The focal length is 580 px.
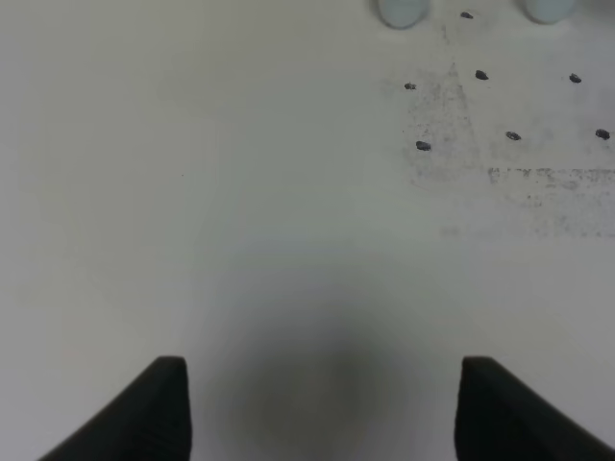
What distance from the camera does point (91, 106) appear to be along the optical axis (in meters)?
0.450

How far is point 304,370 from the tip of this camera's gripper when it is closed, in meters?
0.229

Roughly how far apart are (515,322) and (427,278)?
0.198 feet

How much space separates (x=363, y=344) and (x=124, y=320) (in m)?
0.147

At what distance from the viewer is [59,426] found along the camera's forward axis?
32.4 centimetres

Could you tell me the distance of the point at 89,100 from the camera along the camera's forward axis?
1.484 ft

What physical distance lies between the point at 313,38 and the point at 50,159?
233 millimetres

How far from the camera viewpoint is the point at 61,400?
33.2cm

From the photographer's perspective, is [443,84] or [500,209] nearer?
[500,209]

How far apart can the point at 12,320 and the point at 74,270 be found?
1.80 inches

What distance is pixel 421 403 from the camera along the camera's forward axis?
340mm

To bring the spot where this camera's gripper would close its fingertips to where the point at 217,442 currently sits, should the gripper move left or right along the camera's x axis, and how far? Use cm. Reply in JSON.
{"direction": "left", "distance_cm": 5.6}

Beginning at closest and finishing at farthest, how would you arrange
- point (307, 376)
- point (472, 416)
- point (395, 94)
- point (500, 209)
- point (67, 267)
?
point (472, 416), point (307, 376), point (67, 267), point (500, 209), point (395, 94)

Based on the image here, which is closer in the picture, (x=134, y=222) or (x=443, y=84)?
(x=134, y=222)

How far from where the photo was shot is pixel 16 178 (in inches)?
16.18

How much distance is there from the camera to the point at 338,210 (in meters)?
0.408

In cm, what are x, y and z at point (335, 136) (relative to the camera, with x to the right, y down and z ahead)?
(1.8, -7.4, 44.3)

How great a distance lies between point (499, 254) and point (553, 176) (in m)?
0.084

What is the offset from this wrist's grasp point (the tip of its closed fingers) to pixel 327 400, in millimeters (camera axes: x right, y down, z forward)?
(5, 66, 215)

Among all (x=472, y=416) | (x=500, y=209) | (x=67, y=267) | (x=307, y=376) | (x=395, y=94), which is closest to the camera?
(x=472, y=416)

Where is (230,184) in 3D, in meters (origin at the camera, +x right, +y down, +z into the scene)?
(-0.059, -0.035, 0.416)

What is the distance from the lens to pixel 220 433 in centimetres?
32.6

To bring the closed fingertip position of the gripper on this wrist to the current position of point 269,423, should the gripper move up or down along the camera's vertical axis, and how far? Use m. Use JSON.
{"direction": "down", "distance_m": 0.076}

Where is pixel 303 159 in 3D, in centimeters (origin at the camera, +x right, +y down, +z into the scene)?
(-0.7, -5.5, 43.0)

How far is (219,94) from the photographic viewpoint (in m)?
0.461

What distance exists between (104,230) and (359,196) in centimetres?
17.6
